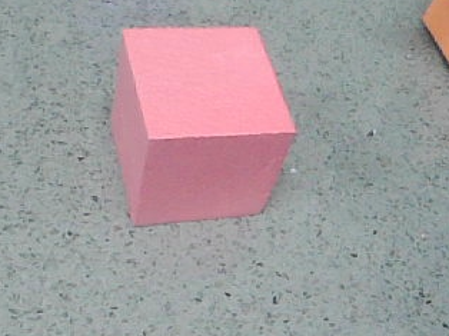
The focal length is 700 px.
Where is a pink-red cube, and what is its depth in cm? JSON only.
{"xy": [202, 120], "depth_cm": 26.7}
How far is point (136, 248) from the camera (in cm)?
29.6
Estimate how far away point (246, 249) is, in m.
0.307
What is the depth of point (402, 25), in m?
0.418
